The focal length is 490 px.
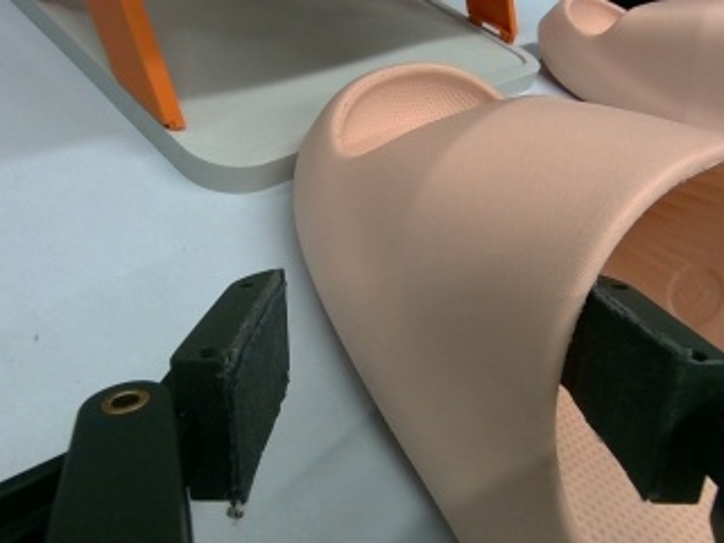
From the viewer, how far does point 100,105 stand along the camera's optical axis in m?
0.20

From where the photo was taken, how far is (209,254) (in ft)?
0.52

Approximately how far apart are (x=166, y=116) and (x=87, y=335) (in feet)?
0.27

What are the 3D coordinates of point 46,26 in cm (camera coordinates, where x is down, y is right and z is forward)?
(-10.7, -13.8, 21.8)

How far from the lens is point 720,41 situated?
235 mm

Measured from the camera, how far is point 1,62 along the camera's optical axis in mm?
203

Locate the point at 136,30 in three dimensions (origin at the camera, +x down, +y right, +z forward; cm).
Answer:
(-7.9, -7.4, 16.2)

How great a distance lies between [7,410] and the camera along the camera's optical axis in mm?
114

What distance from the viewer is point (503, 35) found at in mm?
314

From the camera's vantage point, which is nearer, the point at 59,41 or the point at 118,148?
the point at 118,148

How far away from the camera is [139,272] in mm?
147

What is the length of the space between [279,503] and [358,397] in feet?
0.11

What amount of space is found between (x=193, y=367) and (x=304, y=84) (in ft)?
0.60

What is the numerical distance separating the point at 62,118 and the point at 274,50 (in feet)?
0.33

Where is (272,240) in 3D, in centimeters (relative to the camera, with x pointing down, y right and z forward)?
(-1.0, -3.0, 16.7)

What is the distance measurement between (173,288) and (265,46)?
0.15 meters

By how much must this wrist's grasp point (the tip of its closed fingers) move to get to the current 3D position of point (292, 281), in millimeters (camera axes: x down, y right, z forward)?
(-3, -37, 44)

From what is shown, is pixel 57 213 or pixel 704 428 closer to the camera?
pixel 704 428

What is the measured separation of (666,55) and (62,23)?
0.29 m

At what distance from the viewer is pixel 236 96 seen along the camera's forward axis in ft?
0.67

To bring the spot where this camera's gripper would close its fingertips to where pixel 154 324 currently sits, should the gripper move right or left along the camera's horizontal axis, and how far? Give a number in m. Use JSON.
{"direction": "left", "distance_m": 0.072}

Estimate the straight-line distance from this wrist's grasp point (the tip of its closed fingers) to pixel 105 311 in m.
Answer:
0.09

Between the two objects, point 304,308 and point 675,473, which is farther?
point 304,308

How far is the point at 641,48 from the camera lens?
0.26 meters

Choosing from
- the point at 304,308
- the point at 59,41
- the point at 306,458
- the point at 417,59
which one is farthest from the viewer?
the point at 417,59

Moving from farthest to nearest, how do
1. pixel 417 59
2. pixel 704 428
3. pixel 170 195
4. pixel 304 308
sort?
pixel 417 59 > pixel 170 195 > pixel 304 308 > pixel 704 428

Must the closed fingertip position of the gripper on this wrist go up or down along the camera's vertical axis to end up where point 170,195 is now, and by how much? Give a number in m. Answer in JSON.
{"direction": "up", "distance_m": 0.033}
